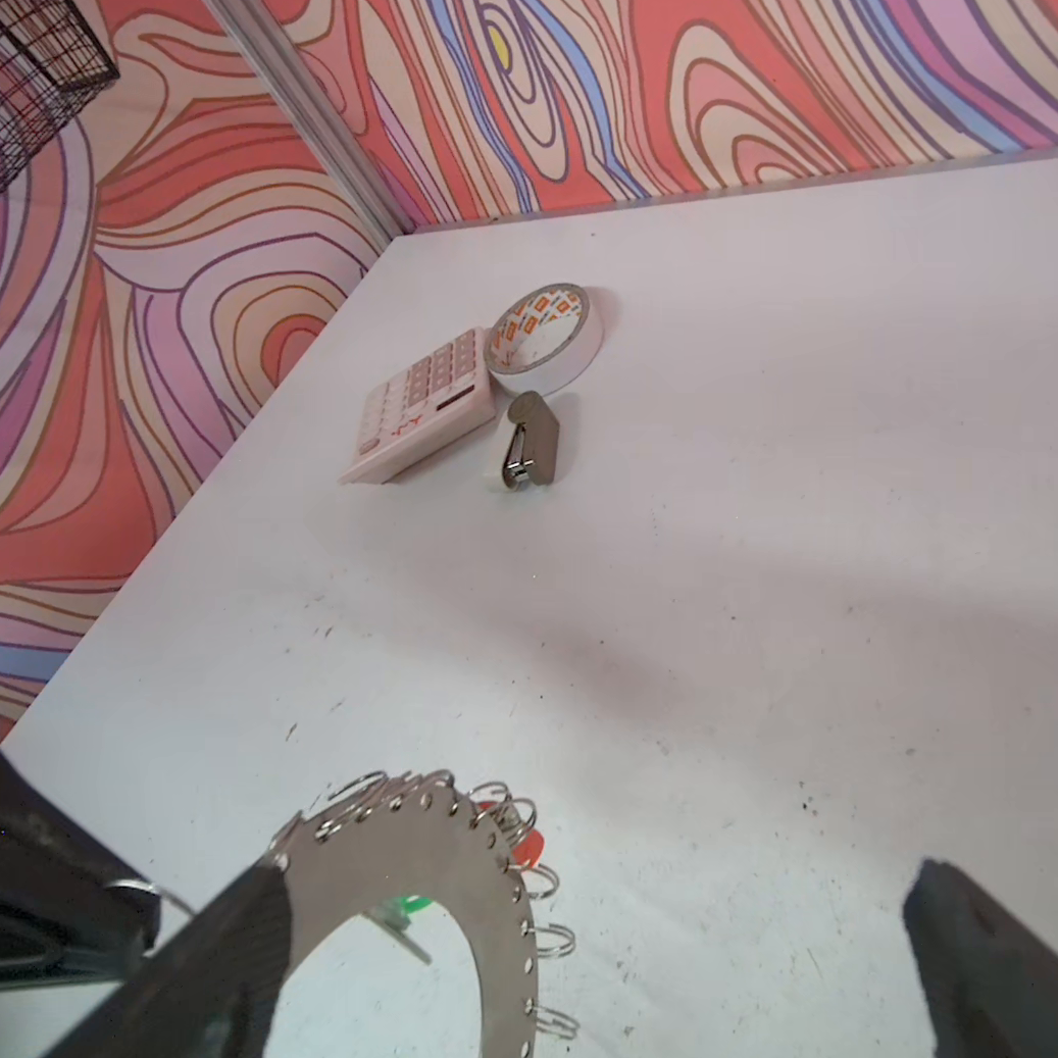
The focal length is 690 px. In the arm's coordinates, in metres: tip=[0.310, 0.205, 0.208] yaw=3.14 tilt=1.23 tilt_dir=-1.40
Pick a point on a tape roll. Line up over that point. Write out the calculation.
Tape roll: at (544, 343)
Spot straight below the gripper: (836, 1049)
Error right in the picture ≈ -0.111 m
Error up in the picture ≈ 0.399 m
Picture right, in the arm's axes = (cos(yaw), sin(yaw)) = (cos(3.14), sin(3.14)) = (-1.000, 0.002)
Picture up, in the arm's axes = (-sin(yaw), cos(yaw)) = (-0.002, -1.000)
Move = error right × picture right + error up × picture up = -0.111 × (-1.000, 0.002) + 0.399 × (-0.002, -1.000) = (0.110, -0.399) m
Goal = tip + move = (0.310, 0.205) + (0.110, -0.399) = (0.420, -0.194) m
Distance to move = √(0.110² + (-0.399)²) = 0.414 m
Lined up before moving (within 0.02 m)? 0.414 ≥ 0.02, so no
